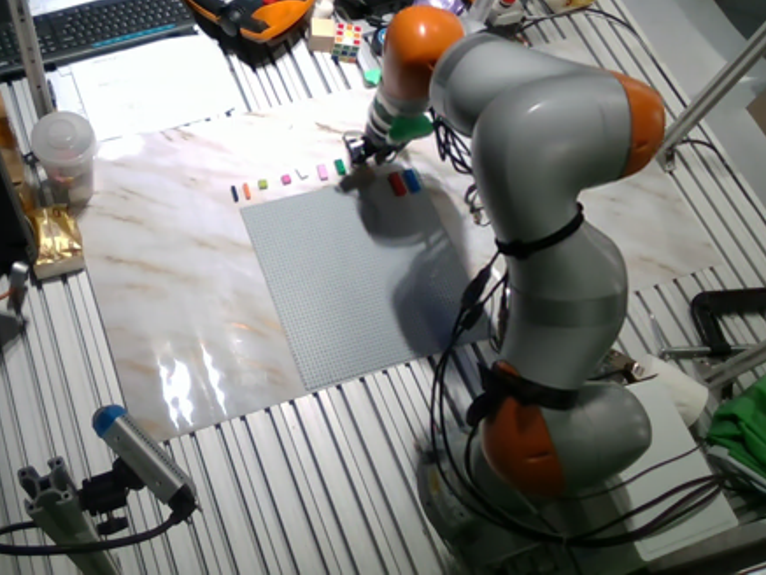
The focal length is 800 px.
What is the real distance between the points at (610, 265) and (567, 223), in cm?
7.8
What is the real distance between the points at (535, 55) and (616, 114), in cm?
18.3
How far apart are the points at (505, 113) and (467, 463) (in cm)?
55.2
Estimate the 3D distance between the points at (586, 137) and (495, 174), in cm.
10.1
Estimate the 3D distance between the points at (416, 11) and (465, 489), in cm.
71.6
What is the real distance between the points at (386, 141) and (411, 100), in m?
0.163
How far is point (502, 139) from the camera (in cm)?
86.4
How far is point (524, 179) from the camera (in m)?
0.865
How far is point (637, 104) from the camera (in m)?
0.863
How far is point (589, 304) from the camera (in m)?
0.910
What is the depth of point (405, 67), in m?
1.202
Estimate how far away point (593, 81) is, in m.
0.872
